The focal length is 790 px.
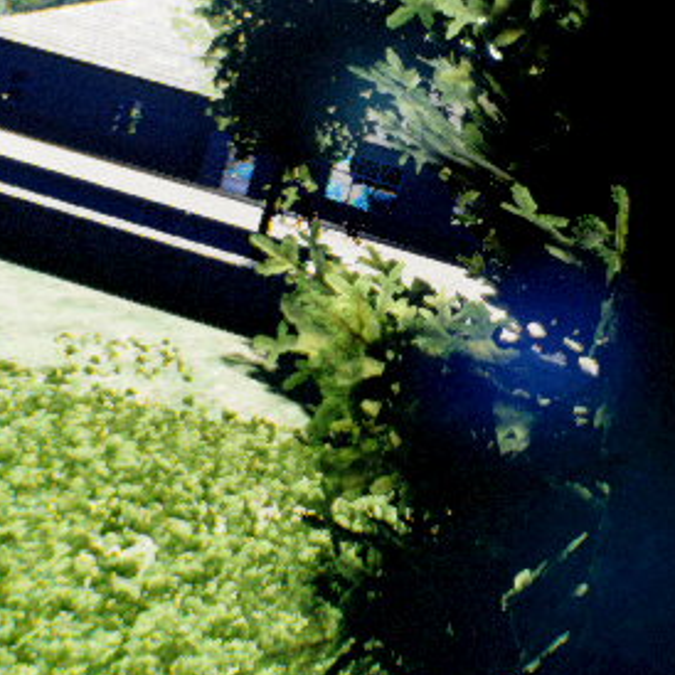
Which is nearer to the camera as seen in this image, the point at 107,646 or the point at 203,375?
the point at 107,646

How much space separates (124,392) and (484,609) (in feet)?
13.6

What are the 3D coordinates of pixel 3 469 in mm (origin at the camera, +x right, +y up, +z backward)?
(-2011, -756, -5416)

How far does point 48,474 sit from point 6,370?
2.05 m

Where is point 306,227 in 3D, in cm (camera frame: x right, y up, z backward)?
(-93, 375, -2634)

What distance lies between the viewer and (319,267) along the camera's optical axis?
4.60m

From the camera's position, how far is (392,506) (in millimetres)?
5838

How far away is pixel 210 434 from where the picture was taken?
6.74 meters

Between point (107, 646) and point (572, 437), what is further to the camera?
point (572, 437)

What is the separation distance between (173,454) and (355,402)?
9.56ft

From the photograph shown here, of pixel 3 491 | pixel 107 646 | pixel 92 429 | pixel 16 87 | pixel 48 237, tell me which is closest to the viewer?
pixel 107 646

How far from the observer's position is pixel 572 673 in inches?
170

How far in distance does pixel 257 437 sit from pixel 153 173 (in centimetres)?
2565

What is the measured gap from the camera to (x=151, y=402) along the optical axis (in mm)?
7316

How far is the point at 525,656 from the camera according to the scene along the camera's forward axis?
3222mm

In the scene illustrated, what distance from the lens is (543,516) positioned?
4140 millimetres

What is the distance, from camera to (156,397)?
7.47m

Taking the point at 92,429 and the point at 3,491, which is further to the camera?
the point at 92,429

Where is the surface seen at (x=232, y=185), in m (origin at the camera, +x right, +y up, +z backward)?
(-4.57, 6.98, -35.90)

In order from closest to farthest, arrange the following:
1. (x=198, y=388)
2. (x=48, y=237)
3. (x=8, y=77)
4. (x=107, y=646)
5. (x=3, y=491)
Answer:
(x=107, y=646) < (x=3, y=491) < (x=198, y=388) < (x=48, y=237) < (x=8, y=77)

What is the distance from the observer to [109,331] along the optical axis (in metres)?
9.09

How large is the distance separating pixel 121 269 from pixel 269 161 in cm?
2083

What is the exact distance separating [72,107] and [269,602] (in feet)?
104
